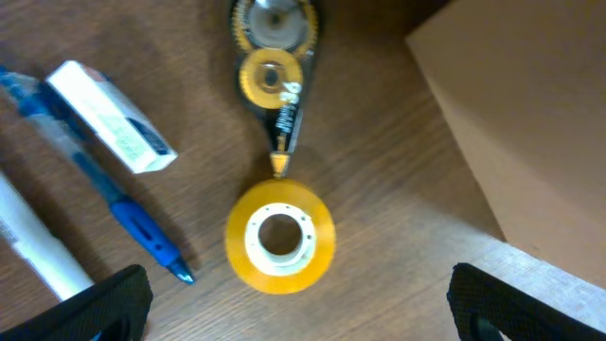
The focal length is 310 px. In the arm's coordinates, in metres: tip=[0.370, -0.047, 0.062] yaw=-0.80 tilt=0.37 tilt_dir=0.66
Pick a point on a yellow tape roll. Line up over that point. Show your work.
Yellow tape roll: at (282, 274)
Spot straight below the gripper: (296, 228)
Gap right in the image ≈ -0.007 m
Gap up in the image ≈ -0.022 m
Image right, in the arm's axes = (cos(yaw), sin(yaw)) = (cos(-0.80), sin(-0.80)) = (0.697, -0.717)
Image up, in the arm's axes = (-sin(yaw), cos(yaw)) = (0.717, 0.697)
Move = gap right × image right + gap up × image up = -0.007 × (0.697, -0.717) + (-0.022) × (0.717, 0.697) = (-0.021, -0.010) m
Goal = tip + move = (0.370, -0.047) + (-0.021, -0.010) = (0.349, -0.057) m
Length of the move = √((-0.021)² + (-0.010)²) = 0.023 m
Already lined up (within 0.02 m)? 0.023 ≥ 0.02, so no
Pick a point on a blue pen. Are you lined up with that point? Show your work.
Blue pen: at (20, 85)
Spot straight below the gripper: (296, 228)
Gap right in the image ≈ -0.130 m
Gap up in the image ≈ 0.068 m
Image right, in the arm's axes = (cos(yaw), sin(yaw)) = (cos(-0.80), sin(-0.80)) = (0.697, -0.717)
Image up, in the arm's axes = (-sin(yaw), cos(yaw)) = (0.717, 0.697)
Move = gap right × image right + gap up × image up = -0.130 × (0.697, -0.717) + 0.068 × (0.717, 0.697) = (-0.042, 0.141) m
Goal = tip + move = (0.370, -0.047) + (-0.042, 0.141) = (0.328, 0.094) m
Length of the move = √((-0.042)² + 0.141²) = 0.147 m
Lined up (within 0.02 m)? 0.147 ≥ 0.02, so no
